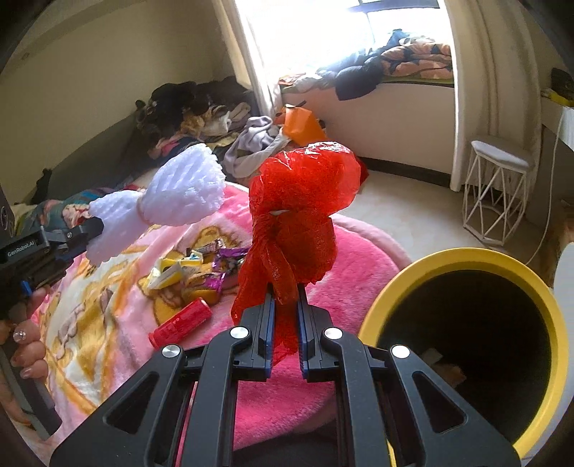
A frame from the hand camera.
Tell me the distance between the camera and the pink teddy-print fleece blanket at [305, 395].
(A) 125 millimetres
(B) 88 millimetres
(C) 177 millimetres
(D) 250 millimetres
(C) 177 millimetres
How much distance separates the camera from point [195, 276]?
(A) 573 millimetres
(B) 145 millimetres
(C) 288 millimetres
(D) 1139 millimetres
(C) 288 millimetres
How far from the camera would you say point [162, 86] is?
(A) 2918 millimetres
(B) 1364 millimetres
(B) 1364 millimetres
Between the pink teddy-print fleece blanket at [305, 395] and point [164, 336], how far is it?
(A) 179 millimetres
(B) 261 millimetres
(A) 179 millimetres
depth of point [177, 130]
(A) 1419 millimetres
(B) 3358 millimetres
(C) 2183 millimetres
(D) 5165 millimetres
(A) 1419 millimetres
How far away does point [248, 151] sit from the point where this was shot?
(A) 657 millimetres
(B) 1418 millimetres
(B) 1418 millimetres
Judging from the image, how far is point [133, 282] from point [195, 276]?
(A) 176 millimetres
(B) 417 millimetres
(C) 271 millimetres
(A) 176 millimetres
